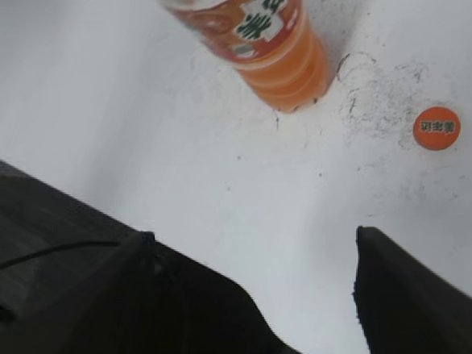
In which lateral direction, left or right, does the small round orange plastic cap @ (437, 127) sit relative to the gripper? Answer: Right!
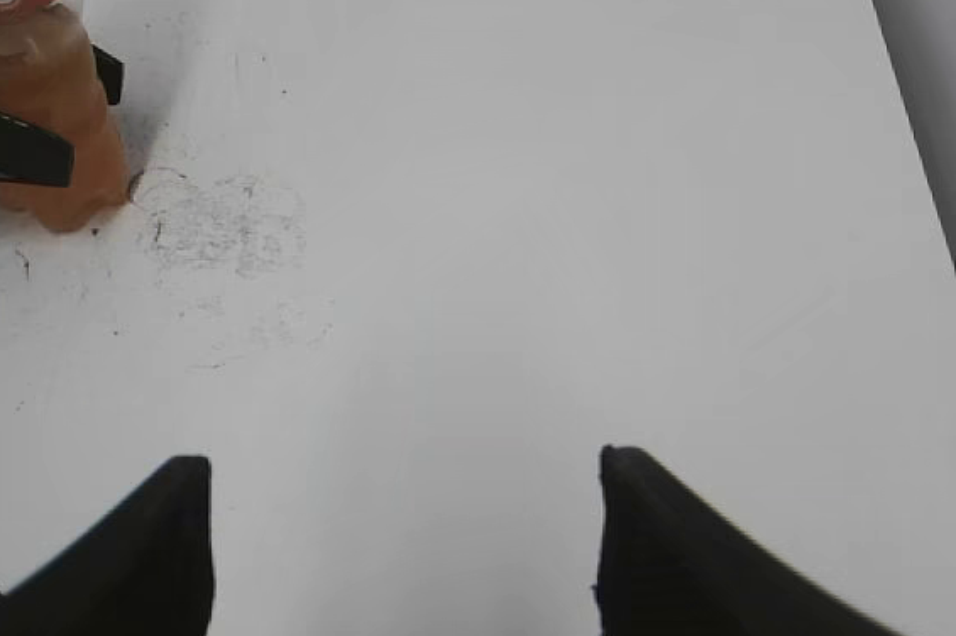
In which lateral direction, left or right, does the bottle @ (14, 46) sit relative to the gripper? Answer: Left!
